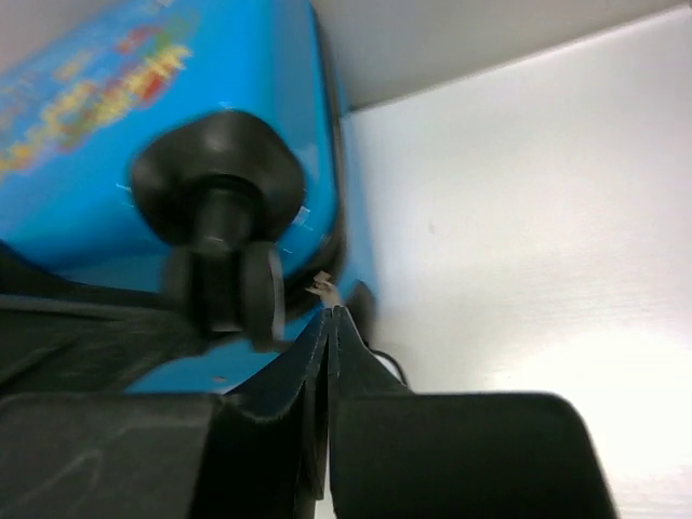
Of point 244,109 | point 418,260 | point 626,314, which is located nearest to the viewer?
point 244,109

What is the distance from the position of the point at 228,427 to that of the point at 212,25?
0.324m

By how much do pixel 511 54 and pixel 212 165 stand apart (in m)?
0.411

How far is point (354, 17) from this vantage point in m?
0.460

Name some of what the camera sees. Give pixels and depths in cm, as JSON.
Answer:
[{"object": "blurred blue shell", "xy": [97, 141], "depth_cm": 25.4}]

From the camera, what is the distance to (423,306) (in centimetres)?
35.5

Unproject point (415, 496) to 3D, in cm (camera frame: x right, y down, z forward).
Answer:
(0.5, 1.6, 2.9)

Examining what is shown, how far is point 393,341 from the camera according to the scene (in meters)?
0.350

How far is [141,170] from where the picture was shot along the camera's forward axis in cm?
21.2

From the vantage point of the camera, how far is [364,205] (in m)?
0.437

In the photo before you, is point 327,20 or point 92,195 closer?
point 92,195

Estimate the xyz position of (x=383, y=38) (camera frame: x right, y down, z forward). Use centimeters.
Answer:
(3.9, -25.2, 47.7)

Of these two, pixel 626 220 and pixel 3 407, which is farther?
pixel 626 220

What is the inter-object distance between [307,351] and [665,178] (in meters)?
0.351

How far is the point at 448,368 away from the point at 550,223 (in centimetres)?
14.6

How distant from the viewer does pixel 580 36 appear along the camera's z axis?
1.479ft

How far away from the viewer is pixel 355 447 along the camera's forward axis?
1.22 inches

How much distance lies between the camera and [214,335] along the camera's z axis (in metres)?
0.178
